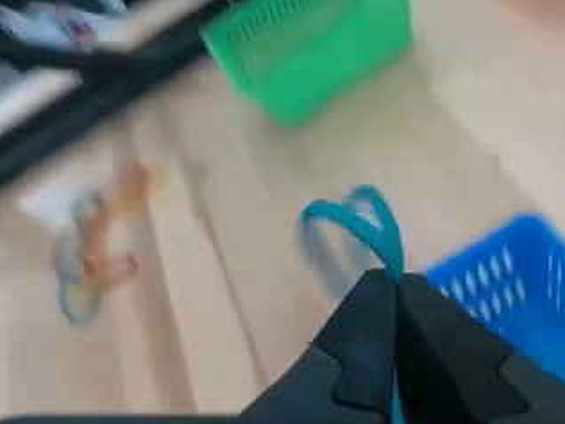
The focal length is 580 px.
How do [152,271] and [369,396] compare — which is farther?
[152,271]

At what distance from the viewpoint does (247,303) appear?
0.382 metres

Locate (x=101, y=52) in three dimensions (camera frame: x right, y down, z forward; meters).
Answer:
(-0.167, -0.149, 0.555)

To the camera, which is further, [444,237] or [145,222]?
[145,222]

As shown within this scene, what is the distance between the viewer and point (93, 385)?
404 millimetres

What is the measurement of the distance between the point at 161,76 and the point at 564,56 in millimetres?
374

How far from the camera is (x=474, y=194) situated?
34.6 cm

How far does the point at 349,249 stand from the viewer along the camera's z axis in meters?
0.368

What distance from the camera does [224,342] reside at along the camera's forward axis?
0.373 meters

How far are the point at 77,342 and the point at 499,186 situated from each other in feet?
1.024

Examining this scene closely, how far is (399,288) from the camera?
9.6 cm

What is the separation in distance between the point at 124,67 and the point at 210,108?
0.106m

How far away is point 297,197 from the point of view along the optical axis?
16.32 inches

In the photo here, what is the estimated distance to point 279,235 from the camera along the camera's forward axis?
402mm

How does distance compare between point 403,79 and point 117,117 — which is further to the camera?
point 117,117

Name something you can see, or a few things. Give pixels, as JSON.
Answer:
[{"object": "blue band", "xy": [358, 228]}]

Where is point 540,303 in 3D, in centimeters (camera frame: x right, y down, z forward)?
(13.2, 4.7, 28.5)

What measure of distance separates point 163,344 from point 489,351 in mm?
348
